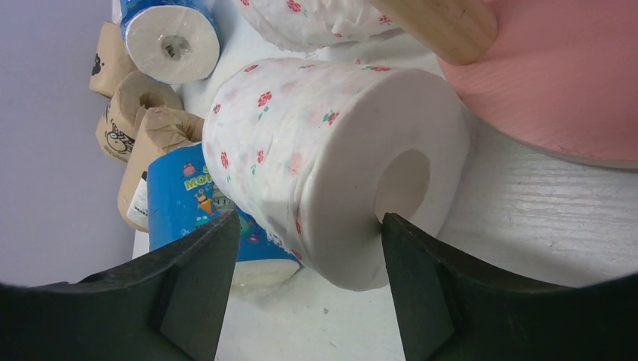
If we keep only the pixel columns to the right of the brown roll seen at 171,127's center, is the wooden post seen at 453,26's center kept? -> yes
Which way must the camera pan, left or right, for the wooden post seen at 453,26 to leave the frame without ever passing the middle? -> left
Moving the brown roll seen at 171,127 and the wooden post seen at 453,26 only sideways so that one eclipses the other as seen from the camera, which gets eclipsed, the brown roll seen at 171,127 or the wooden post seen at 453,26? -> the brown roll
